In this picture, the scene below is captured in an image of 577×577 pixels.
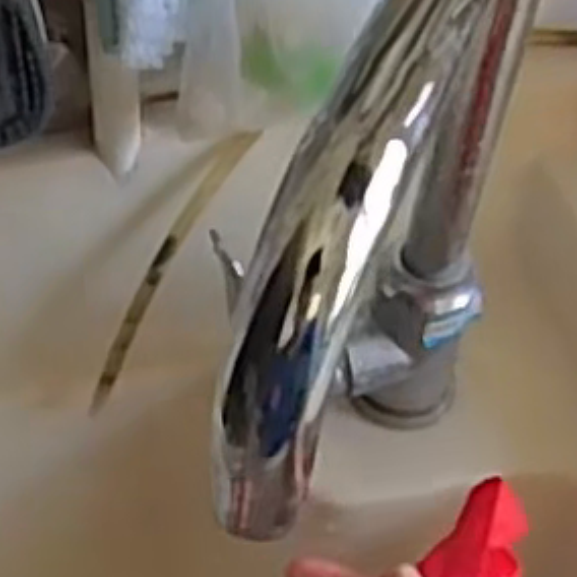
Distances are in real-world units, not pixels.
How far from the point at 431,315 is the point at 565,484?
12.4 centimetres

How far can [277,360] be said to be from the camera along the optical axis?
0.248 meters

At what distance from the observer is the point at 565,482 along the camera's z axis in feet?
1.951

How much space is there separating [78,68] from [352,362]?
0.170 m

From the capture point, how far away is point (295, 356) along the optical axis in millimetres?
248

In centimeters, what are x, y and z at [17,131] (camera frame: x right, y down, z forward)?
(-10.7, -6.2, 48.7)

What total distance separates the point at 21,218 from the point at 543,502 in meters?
0.277

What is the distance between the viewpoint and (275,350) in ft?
0.808

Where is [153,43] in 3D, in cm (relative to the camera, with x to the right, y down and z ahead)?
(-5.1, -9.2, 46.9)

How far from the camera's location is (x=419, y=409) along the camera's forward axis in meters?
0.580

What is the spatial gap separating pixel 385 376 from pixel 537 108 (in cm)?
16.8

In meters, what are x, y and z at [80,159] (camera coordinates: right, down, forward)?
(-0.093, -0.058, 0.551)

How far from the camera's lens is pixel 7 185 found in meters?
0.555

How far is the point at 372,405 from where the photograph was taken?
58.1 cm

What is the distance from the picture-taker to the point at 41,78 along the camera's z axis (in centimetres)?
46.7

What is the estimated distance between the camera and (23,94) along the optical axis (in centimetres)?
47.1
